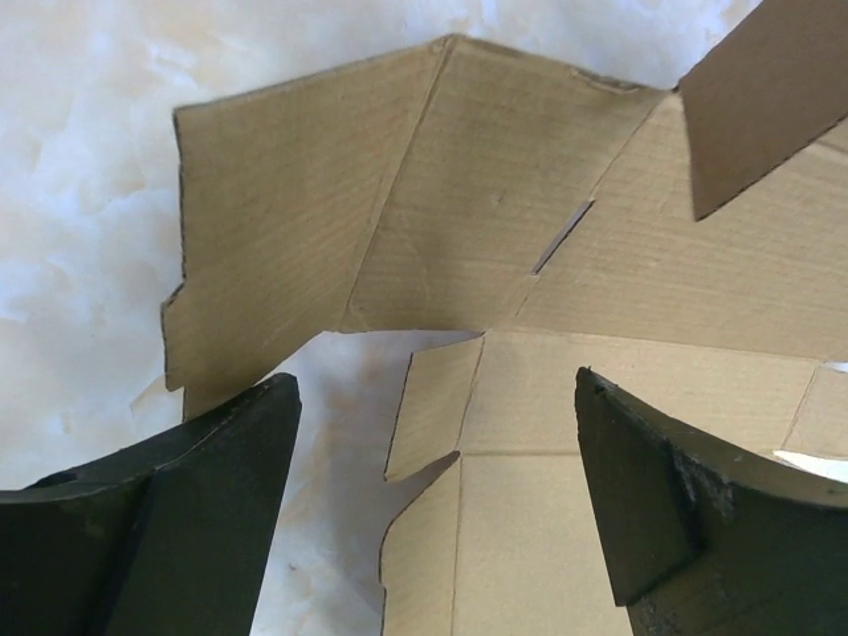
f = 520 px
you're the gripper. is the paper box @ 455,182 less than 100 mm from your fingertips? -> yes
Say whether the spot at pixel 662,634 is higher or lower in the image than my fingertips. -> lower
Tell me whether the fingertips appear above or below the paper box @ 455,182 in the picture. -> below
